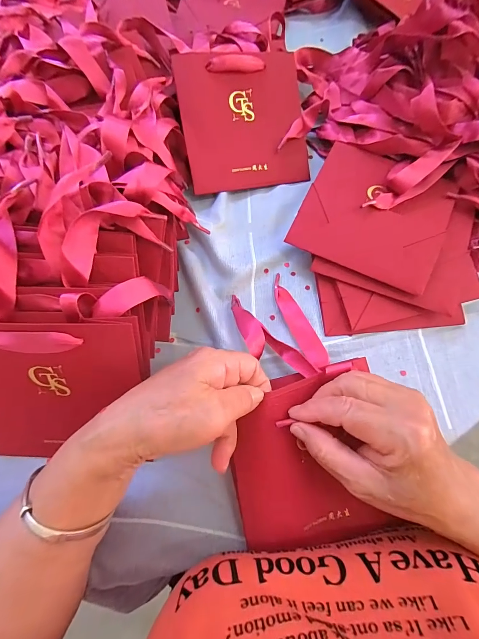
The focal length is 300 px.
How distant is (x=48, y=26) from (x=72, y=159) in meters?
0.264

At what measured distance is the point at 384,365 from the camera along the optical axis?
294 mm

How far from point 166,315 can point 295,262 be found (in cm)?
14.8

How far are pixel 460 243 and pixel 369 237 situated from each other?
0.306 feet

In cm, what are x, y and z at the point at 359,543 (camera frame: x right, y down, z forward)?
(8.8, 16.4, 22.2)

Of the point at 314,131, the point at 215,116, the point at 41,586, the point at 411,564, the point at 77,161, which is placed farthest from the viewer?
the point at 314,131

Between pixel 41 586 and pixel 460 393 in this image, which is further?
pixel 460 393

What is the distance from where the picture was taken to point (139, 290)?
0.225m

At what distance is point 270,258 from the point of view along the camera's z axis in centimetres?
32.4

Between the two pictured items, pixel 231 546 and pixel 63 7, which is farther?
pixel 63 7

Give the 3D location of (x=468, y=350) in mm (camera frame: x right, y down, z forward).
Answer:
(227, 31, 299)

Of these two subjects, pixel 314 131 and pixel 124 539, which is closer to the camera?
pixel 124 539

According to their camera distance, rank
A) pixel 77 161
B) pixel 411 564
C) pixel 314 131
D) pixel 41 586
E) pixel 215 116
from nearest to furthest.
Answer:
pixel 41 586, pixel 411 564, pixel 77 161, pixel 215 116, pixel 314 131

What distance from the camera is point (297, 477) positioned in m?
0.244

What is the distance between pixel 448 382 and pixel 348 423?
6.38 inches

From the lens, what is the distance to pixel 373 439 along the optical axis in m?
0.186

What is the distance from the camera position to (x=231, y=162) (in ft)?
1.140

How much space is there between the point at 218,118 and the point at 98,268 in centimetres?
23.5

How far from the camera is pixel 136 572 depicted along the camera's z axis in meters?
0.246

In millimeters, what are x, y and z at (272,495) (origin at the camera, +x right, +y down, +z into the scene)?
(27, 142, 245)

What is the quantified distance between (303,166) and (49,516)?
0.397 m

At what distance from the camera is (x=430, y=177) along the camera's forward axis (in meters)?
0.307

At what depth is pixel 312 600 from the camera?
7.52 inches
